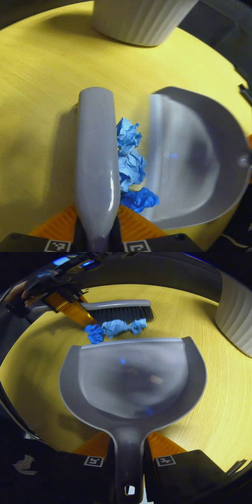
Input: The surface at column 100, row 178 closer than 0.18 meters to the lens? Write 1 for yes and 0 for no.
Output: 1
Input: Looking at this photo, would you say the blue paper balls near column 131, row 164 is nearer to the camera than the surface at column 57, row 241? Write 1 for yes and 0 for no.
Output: 0
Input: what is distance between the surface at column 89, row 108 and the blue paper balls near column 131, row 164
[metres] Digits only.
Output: 0.073
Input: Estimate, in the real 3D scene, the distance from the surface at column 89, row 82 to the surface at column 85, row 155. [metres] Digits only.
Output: 0.125
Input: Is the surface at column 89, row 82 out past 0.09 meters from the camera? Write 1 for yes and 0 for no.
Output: 1
